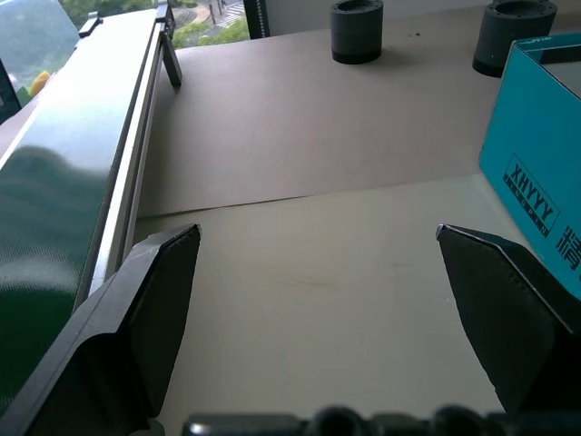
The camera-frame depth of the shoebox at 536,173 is 0.217m.
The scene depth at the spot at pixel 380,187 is 0.276m.
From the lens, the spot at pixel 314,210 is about 0.265m away.
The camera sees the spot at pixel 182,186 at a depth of 0.301m.
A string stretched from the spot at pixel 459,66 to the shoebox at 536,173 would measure 0.245m.
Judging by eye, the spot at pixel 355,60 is 0.437m from the camera.
